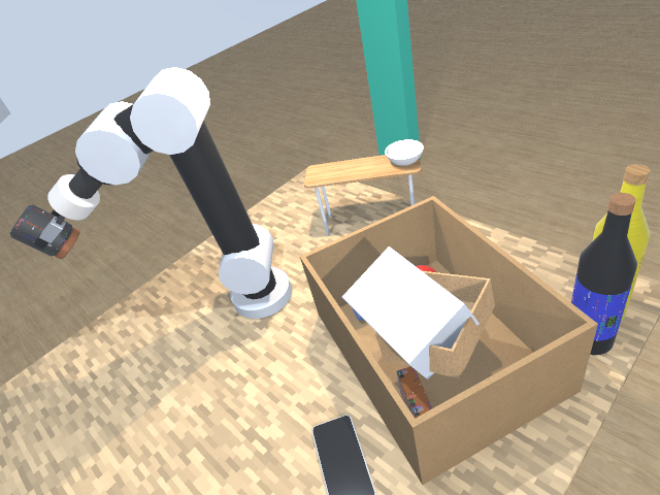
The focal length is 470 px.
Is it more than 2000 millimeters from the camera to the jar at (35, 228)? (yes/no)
no
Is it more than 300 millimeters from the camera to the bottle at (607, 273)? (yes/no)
yes
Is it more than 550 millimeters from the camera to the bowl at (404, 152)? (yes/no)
yes
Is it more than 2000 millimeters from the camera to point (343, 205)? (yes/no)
no
